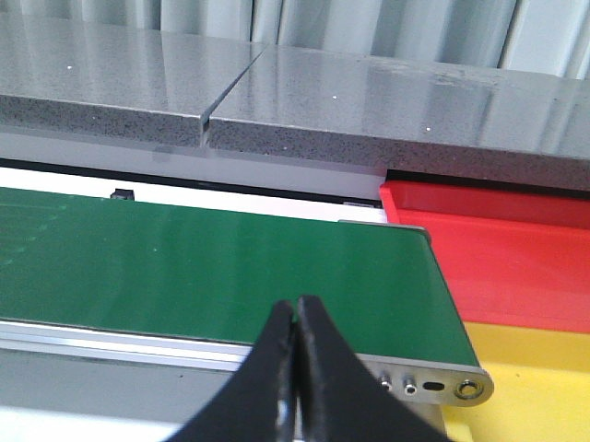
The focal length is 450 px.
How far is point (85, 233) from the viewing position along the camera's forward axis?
32.4 cm

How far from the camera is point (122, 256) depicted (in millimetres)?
304

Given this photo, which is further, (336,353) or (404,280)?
(404,280)

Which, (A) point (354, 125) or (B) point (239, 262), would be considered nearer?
(B) point (239, 262)

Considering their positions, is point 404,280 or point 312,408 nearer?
point 312,408

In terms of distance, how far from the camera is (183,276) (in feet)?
0.956

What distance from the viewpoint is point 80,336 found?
0.244 metres

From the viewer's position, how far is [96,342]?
246 millimetres

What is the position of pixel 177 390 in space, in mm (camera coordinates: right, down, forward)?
(-73, 110, 277)

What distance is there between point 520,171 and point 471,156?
0.058 metres

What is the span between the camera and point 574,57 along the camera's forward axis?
96.4 cm

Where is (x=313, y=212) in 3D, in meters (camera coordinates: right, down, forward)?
(0.019, 0.001, 0.534)

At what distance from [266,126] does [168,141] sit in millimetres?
116

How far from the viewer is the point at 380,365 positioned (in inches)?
9.41

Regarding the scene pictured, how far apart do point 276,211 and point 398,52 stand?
0.622 m

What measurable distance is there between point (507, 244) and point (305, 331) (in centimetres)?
46.7

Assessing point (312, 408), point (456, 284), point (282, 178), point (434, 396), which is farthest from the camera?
point (282, 178)

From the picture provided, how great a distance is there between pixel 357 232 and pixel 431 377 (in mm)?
139

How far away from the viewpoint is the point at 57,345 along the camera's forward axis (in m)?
0.246

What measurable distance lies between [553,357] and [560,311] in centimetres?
9.4

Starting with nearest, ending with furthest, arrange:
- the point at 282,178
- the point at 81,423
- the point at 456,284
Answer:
the point at 81,423 → the point at 456,284 → the point at 282,178

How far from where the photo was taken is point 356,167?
533 mm

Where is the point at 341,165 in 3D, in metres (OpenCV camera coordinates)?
(0.052, -0.055, 0.535)
